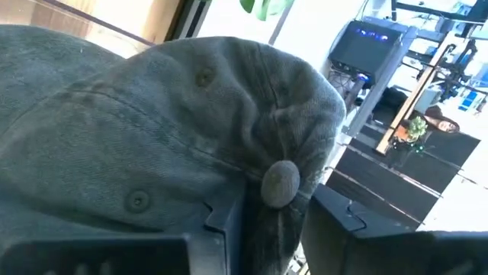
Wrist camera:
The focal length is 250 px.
(1) In the camera view, does sliding the top button at pixel (281, 183) toward the hat at pixel (152, 131) mean moving it left or right?
(a) right (b) left
Solution: b
(2) If a plate must go to the left of both the hat at pixel (152, 131) and the top button at pixel (281, 183) in the image, which one must it go beside, the hat at pixel (152, 131) or the top button at pixel (281, 183)?
(a) the hat (b) the top button
Solution: a
(3) Suppose the wrist-camera picture is spun 180 degrees. Of the top button at pixel (281, 183) or the hat at pixel (152, 131), which ends up closer to the image's top?
(a) the hat (b) the top button
Solution: b
(4) Scanning the photo bottom row first and moving up, which gets encountered later, the top button at pixel (281, 183) or the hat at pixel (152, 131)?
(a) the top button (b) the hat
Solution: b
